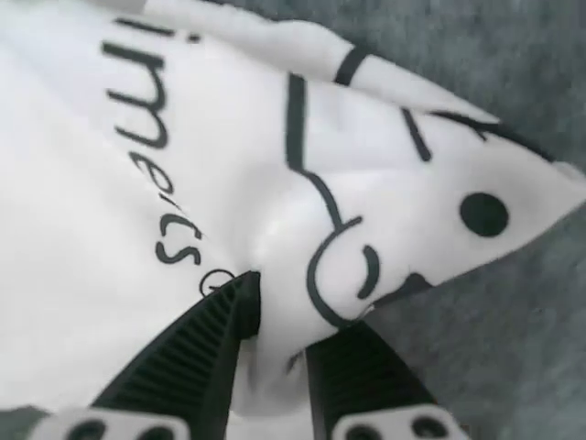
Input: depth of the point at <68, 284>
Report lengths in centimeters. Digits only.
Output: 14.6
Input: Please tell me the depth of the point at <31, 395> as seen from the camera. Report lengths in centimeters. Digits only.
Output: 15.2
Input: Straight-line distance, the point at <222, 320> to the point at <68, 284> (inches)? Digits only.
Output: 2.9
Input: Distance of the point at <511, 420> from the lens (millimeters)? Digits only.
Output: 210
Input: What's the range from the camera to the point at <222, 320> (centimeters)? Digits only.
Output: 10.8
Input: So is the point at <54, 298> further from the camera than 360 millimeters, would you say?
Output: nope
